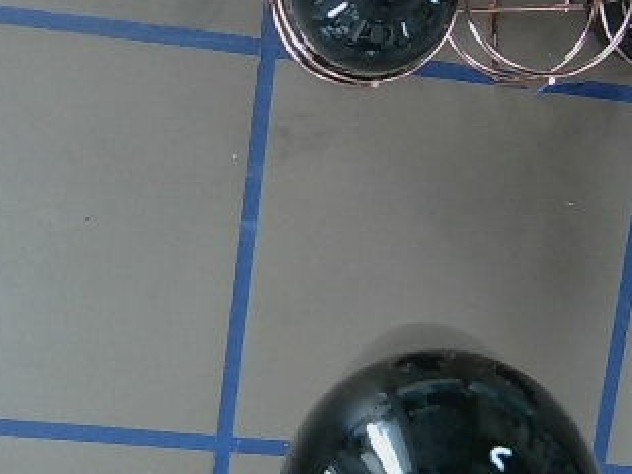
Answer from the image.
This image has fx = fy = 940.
- Tell me how far into the scene the point at (x=144, y=94) sits, measured from the camera. (Unit: centimetres)
- 54.8 cm
- In this picture, how far from the camera is the point at (x=175, y=418)? (Unit: centimetres)
- 57.5 cm
- What's the range from the camera to the point at (x=65, y=466)? (Unit: centimetres)
- 57.7 cm
- Along the viewing direction, how far away is the point at (x=485, y=108)? (Unit: centimetres)
- 55.6 cm
- For this image, determine the depth of the point at (x=248, y=142). (Unit: centimetres)
- 55.4 cm
- Estimate depth: the point at (x=519, y=92). (Unit: centimetres)
- 55.6 cm
- Along the viewing direction, how far away is the point at (x=23, y=282)? (Unit: centimetres)
- 56.0 cm
